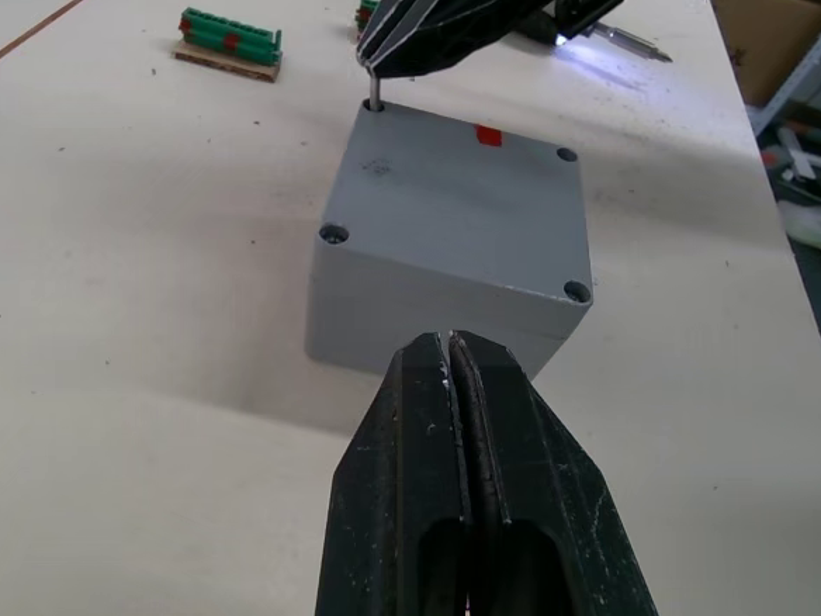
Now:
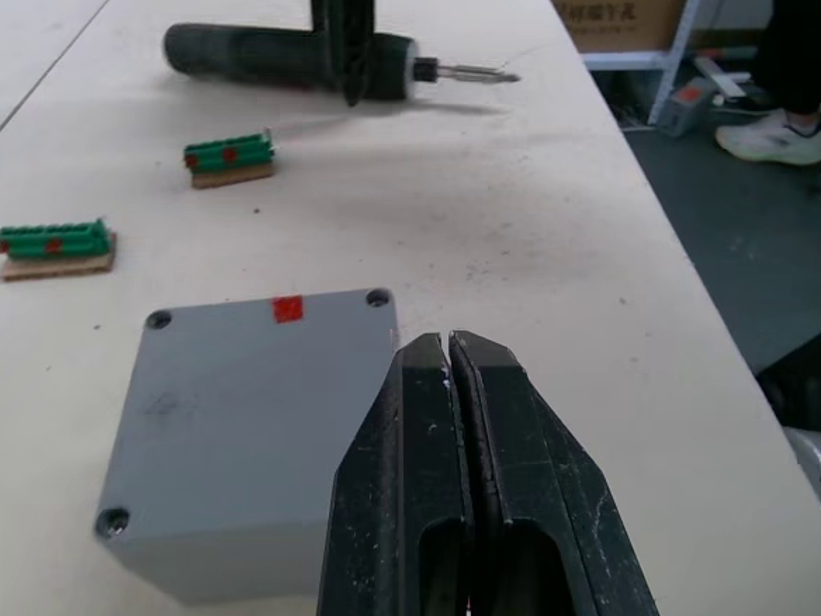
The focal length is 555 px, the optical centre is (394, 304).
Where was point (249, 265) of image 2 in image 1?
hidden
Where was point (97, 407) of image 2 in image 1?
[250, 186]
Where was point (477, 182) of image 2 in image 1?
[615, 126]
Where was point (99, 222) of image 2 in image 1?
[277, 34]
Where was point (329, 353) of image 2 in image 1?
[524, 179]
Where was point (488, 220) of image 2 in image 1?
[620, 159]
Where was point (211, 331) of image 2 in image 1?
[420, 129]
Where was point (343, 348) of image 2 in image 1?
[536, 179]
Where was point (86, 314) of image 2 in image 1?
[248, 109]
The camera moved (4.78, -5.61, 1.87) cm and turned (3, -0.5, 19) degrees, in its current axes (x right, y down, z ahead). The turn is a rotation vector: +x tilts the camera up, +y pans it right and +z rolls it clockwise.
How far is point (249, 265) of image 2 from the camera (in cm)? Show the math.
Match in image 1: hidden, so can't triangulate
Depth ≈ 26.5 cm
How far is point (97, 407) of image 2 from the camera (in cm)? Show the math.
Match in image 1: (250, 186)
Lens distortion: small
Without the rotation = (250, 186) rotated by (-3, 0.5, -19) degrees = (231, 268)
Disparity in y = 268 − 407 = -139 px
Pixels from centre = 268 − 304 = -36 px
Depth = (focal length × move down − pixels from centre × move ahead) / disparity = (555 × (-5.61) − (-36) × 1.87) / (-139) = (-3113.55 − (-67.32)) / (-139) = -3046.23 / (-139) = 21.9 cm
